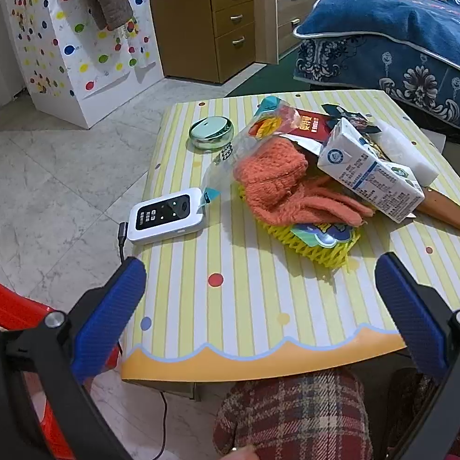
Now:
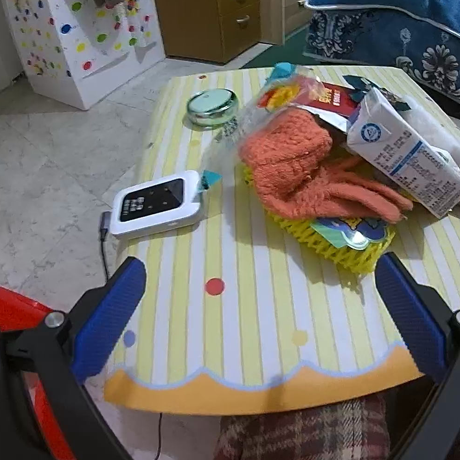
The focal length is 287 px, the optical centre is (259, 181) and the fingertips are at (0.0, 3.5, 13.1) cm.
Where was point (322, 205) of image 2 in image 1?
[299, 213]
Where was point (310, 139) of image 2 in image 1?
[290, 162]
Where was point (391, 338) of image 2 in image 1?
[359, 320]
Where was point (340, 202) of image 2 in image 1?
[313, 211]
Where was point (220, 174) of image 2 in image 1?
[219, 190]
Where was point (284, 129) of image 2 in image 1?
[269, 154]
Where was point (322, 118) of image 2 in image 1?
[299, 144]
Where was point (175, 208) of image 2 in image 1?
[182, 218]
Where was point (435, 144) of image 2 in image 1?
[400, 161]
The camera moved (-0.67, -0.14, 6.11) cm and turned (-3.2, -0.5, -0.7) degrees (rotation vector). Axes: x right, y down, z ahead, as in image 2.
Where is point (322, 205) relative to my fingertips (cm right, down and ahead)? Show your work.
In image 1: (299, 213)
Lens distortion: small
With the camera's turn undone = (299, 213) rotated by (3.2, 0.5, 0.7) degrees = (301, 197)
Shift in x = 301 - 322 = -21 px
Pixels from centre = 301 - 259 = 42 px
Depth = (focal length * move right - pixels from centre * move ahead) / shift = (287 * (-0.67) - 42 * 6.11) / (-21) = (-192.29 - 256.62) / (-21) = -448.91 / (-21) = 21.4 cm
Right of the camera = (x - centre x) * depth / focal length = (322 - 259) * 21.4 / 287 = 4.7 cm
Down from the camera = (y - centre y) * depth / focal length = (205 - 181) * 21.4 / 287 = 1.8 cm
From the fingertips = (right, down, depth) - fingertips = (4.7, 1.8, 21.4) - (0.0, 3.5, 13.1) = (4.7, -1.7, 8.3) cm
Between the fingers? no
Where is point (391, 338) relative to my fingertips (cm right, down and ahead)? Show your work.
In image 1: (359, 320)
Lens distortion: too large to triangulate
Estimated depth ~ 17.7 cm
Right of the camera ~ 10.0 cm
Down from the camera ~ 11.9 cm
From the fingertips = (right, down, depth) - fingertips = (10.0, 11.9, 17.7) - (0.0, 3.5, 13.1) = (10.0, 8.4, 4.6) cm
Between the fingers? no
